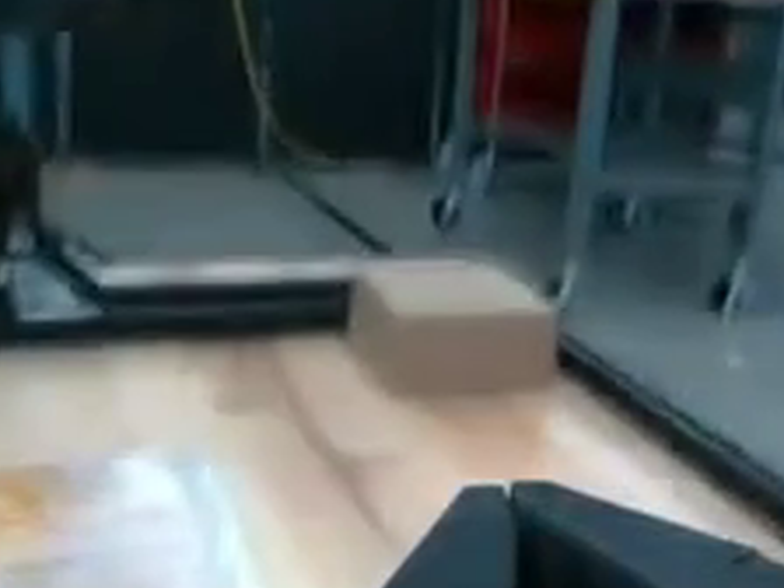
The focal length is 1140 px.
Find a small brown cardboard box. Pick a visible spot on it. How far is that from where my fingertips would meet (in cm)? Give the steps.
Where the fingertips would meet: at (507, 525), depth ≈ 10.9 cm
Small brown cardboard box: at (449, 330), depth ≈ 67.5 cm
Forward = object depth - fingertip depth = 67.5 - 10.9 = 56.6 cm
Right of the fingertips ≈ 2.1 cm
Down from the fingertips ≈ -1.9 cm
Distance = √(forward² + right² + down²) = √(56.6² + 2.1² + (-1.9)²) = 56.7 cm
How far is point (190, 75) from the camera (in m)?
4.14
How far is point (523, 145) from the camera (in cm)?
384.9
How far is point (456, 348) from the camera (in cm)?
67.9
